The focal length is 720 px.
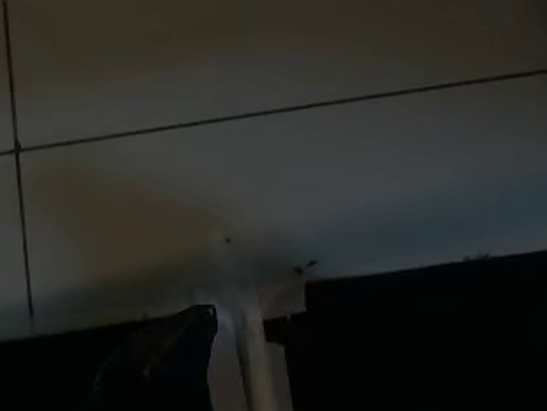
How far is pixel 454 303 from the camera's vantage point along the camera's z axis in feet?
2.083

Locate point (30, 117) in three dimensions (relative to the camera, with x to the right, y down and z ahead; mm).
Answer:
(-234, -84, 742)

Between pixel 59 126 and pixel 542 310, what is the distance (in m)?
0.494

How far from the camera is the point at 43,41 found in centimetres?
76.7

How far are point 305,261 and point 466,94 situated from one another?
0.741ft

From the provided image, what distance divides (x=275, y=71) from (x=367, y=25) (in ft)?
0.345

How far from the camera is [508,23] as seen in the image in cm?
70.4

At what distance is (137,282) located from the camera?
68.3 cm

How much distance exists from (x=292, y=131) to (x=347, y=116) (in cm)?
5.5

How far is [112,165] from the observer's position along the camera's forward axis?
28.22 inches

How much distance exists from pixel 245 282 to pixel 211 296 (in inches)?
1.31

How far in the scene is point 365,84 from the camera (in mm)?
708

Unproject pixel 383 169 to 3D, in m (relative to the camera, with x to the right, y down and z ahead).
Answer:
(0.105, -0.034, 0.677)

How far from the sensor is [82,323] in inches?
26.84

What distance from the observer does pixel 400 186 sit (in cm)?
67.0

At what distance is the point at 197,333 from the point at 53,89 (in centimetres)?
68.9

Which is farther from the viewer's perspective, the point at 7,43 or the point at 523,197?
the point at 7,43

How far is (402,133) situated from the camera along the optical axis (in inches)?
26.97

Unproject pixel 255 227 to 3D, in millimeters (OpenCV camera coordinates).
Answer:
(-15, 22, 679)
